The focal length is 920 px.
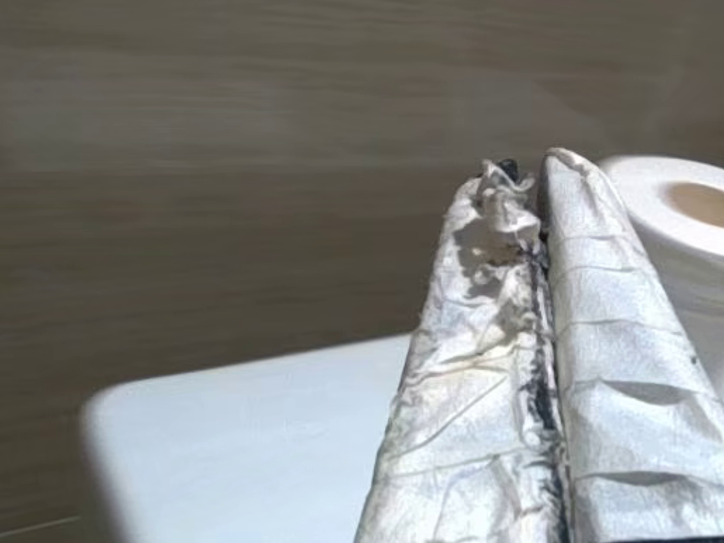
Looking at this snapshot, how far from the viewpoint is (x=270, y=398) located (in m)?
0.356

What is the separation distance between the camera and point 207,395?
1.166 ft

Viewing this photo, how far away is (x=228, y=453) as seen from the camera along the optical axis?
0.329 meters

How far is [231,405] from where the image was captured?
0.351 m

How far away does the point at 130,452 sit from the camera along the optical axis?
1.070 feet

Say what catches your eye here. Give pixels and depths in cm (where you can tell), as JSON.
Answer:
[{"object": "toilet-paper roll", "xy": [714, 232]}, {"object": "tank", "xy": [245, 481], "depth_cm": 31.9}]
